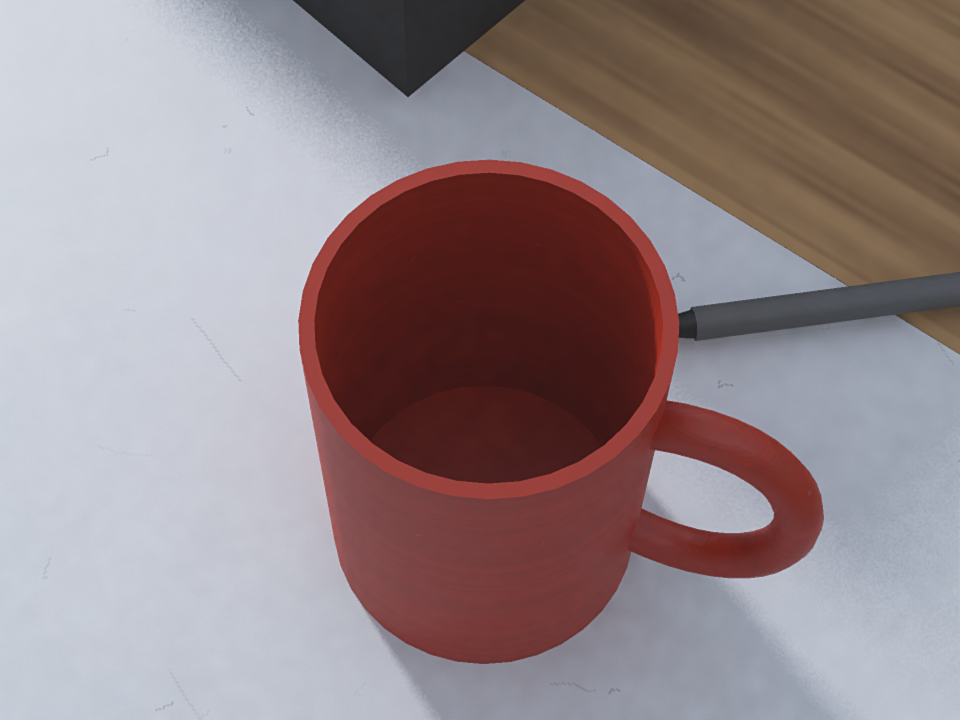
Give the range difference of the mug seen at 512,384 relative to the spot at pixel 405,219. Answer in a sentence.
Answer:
Subtracting the depth of the spot at pixel 405,219 from that of the mug seen at 512,384 gives 78 mm.
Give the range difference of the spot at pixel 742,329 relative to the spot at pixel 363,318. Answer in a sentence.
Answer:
Subtracting the depth of the spot at pixel 363,318 from that of the spot at pixel 742,329 gives 65 mm.
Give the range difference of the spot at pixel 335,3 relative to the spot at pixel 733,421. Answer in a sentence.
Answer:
Subtracting the depth of the spot at pixel 733,421 from that of the spot at pixel 335,3 gives 130 mm.
